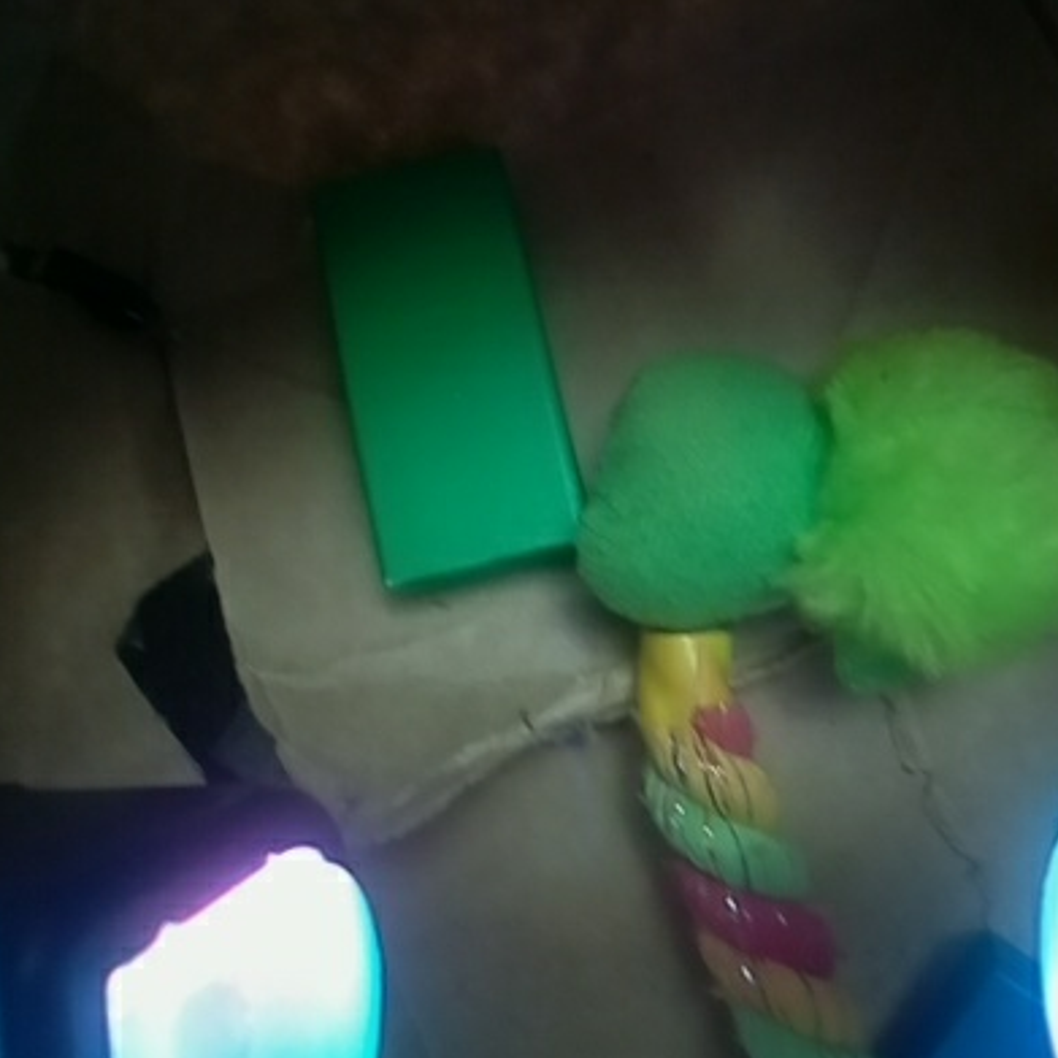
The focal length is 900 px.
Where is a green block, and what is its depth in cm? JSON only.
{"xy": [469, 466], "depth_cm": 12.8}
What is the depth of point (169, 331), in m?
0.142
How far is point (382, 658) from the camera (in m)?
0.136
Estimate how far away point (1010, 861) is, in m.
0.137
